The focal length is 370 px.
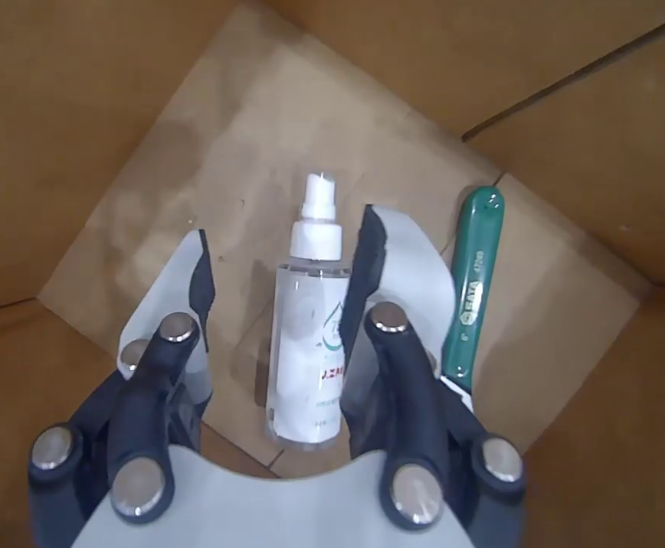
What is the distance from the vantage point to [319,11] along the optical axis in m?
0.162

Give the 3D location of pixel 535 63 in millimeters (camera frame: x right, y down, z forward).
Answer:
(69, -71, 123)

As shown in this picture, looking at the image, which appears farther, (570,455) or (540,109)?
(570,455)

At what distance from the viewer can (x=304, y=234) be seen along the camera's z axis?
0.592 ft

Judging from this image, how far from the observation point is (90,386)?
181mm

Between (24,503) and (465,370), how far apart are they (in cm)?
20.5

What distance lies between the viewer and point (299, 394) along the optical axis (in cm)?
18.3

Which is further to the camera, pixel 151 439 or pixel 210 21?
pixel 210 21

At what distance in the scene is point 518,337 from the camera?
22.5 cm

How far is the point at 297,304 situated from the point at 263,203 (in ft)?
0.213

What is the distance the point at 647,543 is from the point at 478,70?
193 millimetres

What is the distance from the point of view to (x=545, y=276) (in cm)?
22.2

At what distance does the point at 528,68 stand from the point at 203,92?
6.26 inches

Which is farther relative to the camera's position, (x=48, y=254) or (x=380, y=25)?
(x=48, y=254)

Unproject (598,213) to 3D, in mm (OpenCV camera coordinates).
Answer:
(135, -31, 195)

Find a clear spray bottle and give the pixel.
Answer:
(308, 338)

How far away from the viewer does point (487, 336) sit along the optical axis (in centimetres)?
22.4

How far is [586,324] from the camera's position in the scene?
0.227 m
